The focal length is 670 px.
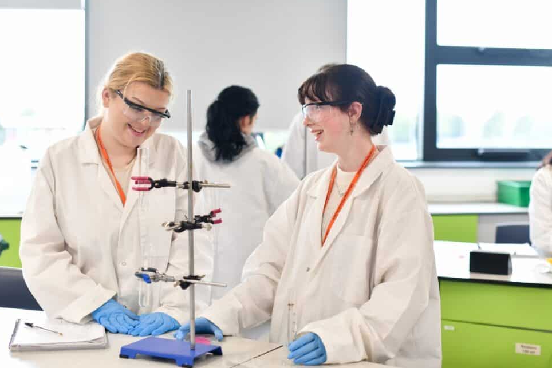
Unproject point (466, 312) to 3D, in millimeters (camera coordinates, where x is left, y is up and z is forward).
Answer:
(-801, -540, 2825)

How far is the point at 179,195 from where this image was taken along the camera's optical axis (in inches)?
85.6

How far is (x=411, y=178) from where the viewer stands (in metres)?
1.96

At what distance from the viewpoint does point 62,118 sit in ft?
16.4

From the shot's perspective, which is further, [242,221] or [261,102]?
[261,102]

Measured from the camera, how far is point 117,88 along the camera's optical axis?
215cm

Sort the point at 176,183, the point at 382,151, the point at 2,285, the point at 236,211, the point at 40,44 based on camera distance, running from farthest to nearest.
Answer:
the point at 40,44, the point at 236,211, the point at 2,285, the point at 382,151, the point at 176,183

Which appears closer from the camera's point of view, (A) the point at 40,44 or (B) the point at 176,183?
(B) the point at 176,183

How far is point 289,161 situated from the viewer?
4.54 metres

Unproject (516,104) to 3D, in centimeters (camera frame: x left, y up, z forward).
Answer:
(-208, 69, 583)

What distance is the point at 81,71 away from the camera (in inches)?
195

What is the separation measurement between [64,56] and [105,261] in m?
3.24

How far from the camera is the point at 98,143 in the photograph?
2242mm

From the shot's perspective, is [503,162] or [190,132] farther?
[503,162]

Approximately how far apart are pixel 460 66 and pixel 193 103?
232cm

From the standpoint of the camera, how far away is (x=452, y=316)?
285 cm

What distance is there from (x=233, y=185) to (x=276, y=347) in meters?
1.74

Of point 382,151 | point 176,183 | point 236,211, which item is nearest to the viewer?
point 176,183

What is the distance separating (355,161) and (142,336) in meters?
0.81

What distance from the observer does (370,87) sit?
6.65 feet

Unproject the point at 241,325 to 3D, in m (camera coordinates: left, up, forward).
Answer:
(0.10, -0.41, 1.97)

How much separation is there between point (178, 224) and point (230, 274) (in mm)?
1954

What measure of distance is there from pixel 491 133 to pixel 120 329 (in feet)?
15.1
